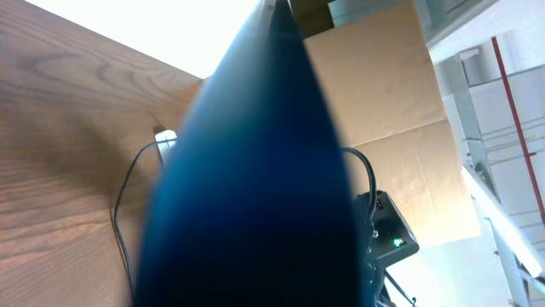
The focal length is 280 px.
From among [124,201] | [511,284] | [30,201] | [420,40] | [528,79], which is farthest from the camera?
[511,284]

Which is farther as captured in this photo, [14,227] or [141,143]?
[141,143]

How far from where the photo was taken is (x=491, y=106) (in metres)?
3.121

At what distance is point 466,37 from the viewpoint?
2.415m

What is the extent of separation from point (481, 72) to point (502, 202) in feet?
5.046

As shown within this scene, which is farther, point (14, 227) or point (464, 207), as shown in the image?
point (464, 207)

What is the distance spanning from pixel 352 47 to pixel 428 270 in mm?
3952

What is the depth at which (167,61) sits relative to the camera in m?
0.788

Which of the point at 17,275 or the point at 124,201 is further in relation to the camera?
the point at 124,201

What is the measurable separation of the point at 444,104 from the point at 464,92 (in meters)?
2.875

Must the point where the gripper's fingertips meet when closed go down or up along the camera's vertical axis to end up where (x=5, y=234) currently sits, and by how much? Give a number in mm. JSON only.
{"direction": "down", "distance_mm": 53}

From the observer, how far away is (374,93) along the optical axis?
0.946 metres

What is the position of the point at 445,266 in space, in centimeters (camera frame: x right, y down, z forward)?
(235.0, 154.3, 376.3)

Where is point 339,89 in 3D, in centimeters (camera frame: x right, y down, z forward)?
(22.5, -22.5, 96.1)

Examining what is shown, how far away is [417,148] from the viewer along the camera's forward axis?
3.124 feet

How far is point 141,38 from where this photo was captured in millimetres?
612

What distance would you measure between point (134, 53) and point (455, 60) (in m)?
3.621

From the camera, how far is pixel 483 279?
370.3 cm

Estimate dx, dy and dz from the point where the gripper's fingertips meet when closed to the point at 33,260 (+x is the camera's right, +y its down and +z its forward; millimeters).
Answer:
(-275, 88, 218)

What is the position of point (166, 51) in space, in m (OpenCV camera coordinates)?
(-0.279, -0.264, 0.710)

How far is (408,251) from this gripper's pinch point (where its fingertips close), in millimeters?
224

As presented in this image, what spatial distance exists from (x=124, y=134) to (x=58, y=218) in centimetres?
21.6

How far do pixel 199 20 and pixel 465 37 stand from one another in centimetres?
267.9

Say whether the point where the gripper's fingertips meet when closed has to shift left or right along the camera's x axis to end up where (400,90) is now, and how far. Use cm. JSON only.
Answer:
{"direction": "right", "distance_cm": 42.8}

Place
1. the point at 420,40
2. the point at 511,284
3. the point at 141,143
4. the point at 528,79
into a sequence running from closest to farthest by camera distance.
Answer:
the point at 141,143, the point at 420,40, the point at 528,79, the point at 511,284

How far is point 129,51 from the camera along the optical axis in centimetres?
63.0

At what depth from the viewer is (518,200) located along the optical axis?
3.208m
